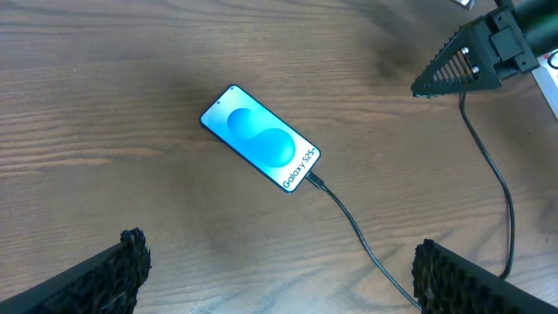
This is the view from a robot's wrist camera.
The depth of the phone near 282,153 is 37.2 centimetres.
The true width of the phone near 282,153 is 7.3 centimetres.
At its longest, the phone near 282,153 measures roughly 15.5 centimetres.
